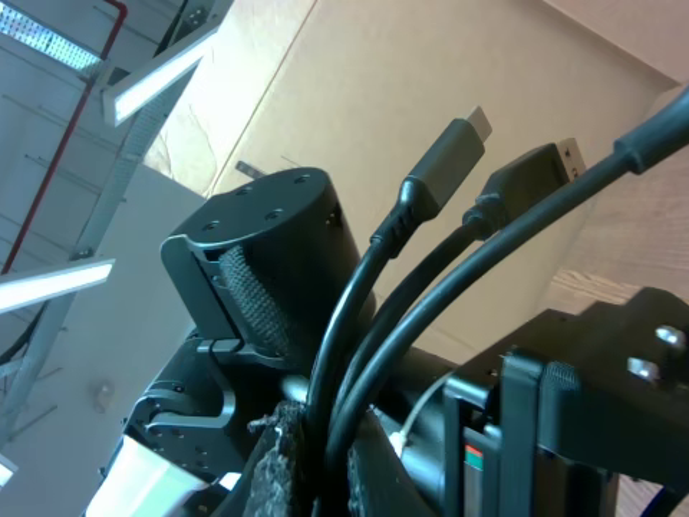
pixel x=76, y=184 or pixel x=231, y=33 farther away = pixel x=76, y=184
depth at pixel x=504, y=295 (meters) = 0.9
pixel x=53, y=160 camera distance (meters) = 3.5
camera depth of pixel x=128, y=316 (meters) = 4.1
viewer distance to pixel x=122, y=226 (meters) = 4.0
pixel x=151, y=320 z-depth (meters) = 4.1
